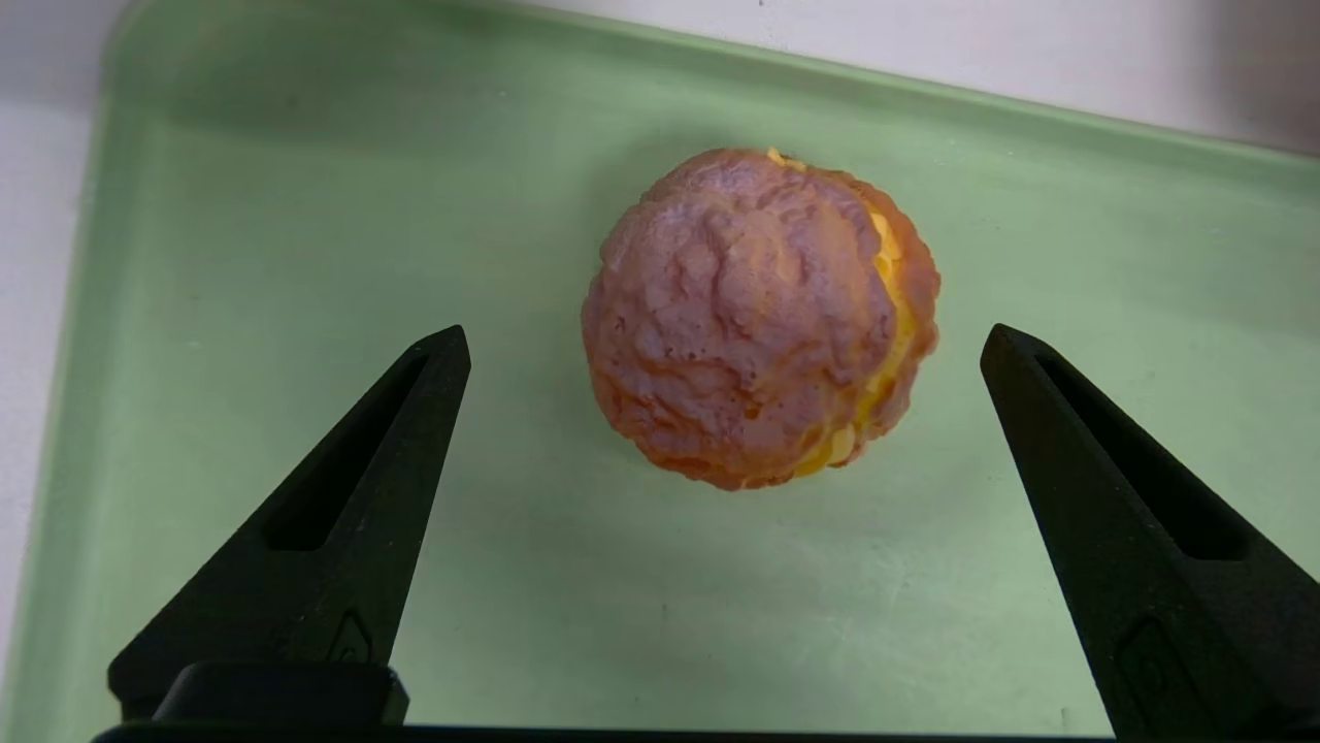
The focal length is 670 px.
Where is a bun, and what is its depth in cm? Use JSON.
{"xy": [758, 320], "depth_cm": 11.7}
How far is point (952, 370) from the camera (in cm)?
17.5
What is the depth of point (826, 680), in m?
0.178
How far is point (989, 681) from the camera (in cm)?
17.8
